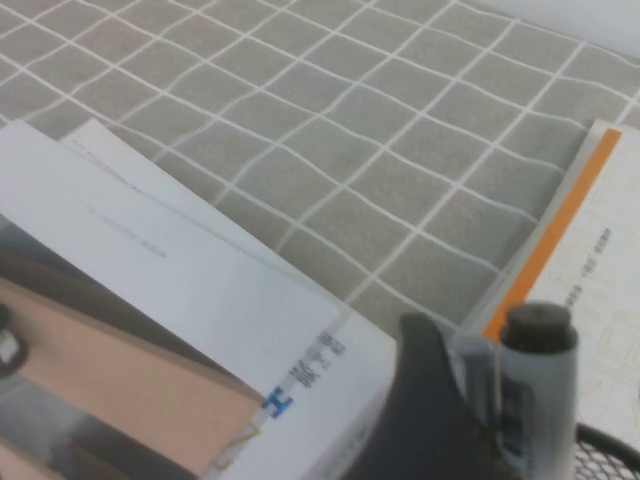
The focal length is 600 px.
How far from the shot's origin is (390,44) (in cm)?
40.7

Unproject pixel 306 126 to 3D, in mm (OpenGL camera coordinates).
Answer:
(-3, 71, -355)

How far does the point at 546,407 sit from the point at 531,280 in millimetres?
157

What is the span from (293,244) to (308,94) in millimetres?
122

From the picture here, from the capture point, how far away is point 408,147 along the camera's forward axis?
33.9 cm

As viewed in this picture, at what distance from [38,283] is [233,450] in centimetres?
11.2

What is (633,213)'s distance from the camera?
285 mm

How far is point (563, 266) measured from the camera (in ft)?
0.877

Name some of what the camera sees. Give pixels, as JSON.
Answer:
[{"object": "pen", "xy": [535, 391]}]

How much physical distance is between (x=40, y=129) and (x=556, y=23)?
343 millimetres

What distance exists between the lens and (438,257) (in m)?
0.287

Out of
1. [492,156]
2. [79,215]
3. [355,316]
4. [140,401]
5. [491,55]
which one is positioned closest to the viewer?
[140,401]

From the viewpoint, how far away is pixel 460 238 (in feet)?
0.967

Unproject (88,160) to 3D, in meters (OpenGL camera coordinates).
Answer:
(-0.109, 0.042, -0.296)

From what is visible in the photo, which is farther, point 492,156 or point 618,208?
point 492,156

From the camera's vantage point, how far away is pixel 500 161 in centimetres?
32.8

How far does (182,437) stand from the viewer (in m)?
0.206

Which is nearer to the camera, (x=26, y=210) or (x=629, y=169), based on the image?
(x=26, y=210)
